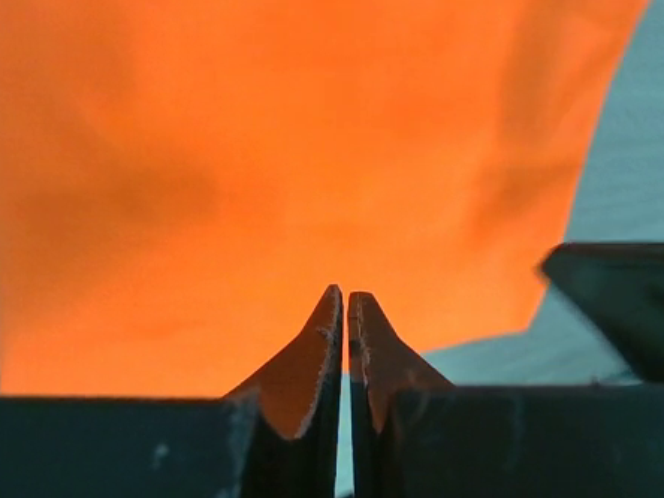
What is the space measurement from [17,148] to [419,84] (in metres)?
0.127

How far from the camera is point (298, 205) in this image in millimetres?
200

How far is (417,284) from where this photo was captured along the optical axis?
24.6cm

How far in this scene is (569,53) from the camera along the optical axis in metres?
0.231

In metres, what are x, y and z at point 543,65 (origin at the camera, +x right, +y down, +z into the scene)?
(0.084, -0.073, 0.227)

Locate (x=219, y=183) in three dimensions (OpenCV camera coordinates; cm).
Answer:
(-3.5, -2.0, 18.2)

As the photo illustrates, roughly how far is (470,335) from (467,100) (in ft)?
0.391

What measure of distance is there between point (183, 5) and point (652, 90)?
247 mm

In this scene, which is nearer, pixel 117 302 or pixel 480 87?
pixel 117 302

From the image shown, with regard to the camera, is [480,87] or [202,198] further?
[480,87]

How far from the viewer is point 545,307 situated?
1.061 ft

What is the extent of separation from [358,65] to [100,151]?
83mm

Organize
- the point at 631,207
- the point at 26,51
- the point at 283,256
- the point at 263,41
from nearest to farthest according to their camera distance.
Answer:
the point at 26,51 < the point at 263,41 < the point at 283,256 < the point at 631,207

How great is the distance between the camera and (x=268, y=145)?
0.608 ft

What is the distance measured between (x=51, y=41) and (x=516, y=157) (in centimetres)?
17.5

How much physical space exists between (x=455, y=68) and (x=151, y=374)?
150 millimetres

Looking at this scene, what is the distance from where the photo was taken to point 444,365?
29.5 cm

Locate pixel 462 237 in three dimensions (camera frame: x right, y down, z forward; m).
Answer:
(0.055, -0.005, 0.246)

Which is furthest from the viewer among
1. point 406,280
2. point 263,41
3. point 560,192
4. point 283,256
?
point 560,192

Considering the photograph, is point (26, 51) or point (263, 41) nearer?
point (26, 51)

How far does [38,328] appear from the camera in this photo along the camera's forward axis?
0.174 metres

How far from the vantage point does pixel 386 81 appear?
7.75 inches

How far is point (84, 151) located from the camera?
0.521 ft
